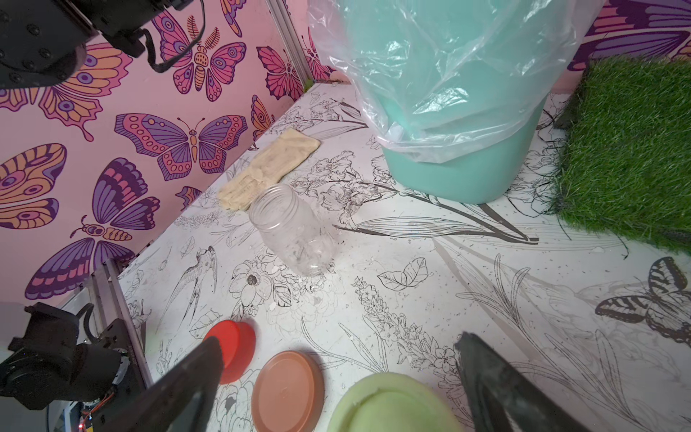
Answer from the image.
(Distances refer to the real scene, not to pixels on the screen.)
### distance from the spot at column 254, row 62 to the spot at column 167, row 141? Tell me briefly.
Looks like 31.1 centimeters.

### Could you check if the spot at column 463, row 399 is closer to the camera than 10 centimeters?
no

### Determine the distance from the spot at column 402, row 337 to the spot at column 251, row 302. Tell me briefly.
approx 23.2 centimeters

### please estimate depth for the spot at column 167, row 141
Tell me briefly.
Looks like 60.0 centimeters.

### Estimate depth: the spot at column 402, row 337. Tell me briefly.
Roughly 27.9 centimeters.

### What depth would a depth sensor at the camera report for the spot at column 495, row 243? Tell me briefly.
That's 30.3 centimeters.

